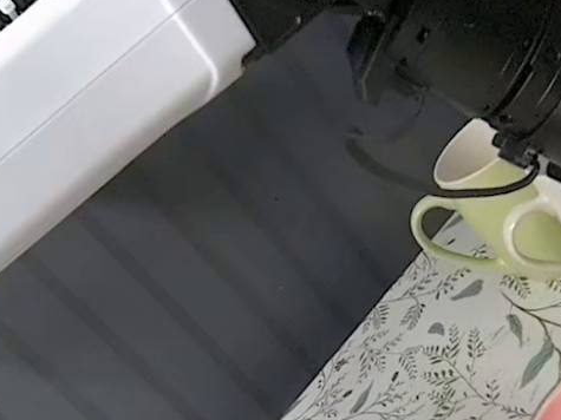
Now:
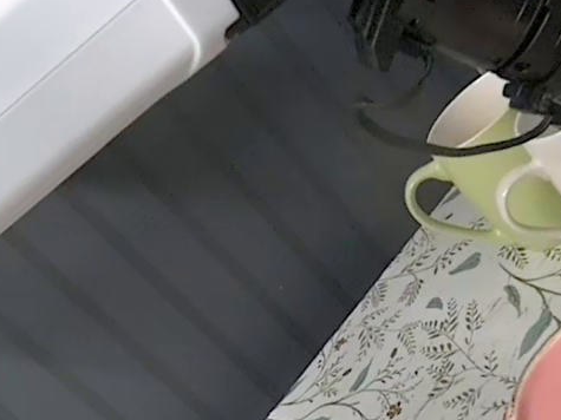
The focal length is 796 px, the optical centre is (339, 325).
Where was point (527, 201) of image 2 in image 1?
[532, 233]
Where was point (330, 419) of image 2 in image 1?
out of view
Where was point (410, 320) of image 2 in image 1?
[411, 344]
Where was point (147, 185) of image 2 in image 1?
[152, 200]
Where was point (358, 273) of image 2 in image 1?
[358, 293]
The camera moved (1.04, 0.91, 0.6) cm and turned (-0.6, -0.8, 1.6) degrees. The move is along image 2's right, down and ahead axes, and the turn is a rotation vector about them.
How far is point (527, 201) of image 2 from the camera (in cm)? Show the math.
Same point in image 1: (532, 233)
Lens distortion: small, but non-square pixels can throw off triangulation
Depth by eye ≈ 51.1 cm
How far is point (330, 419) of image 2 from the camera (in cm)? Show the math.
Same point in image 1: out of view, so can't triangulate
Depth by eye ≈ 61.7 cm
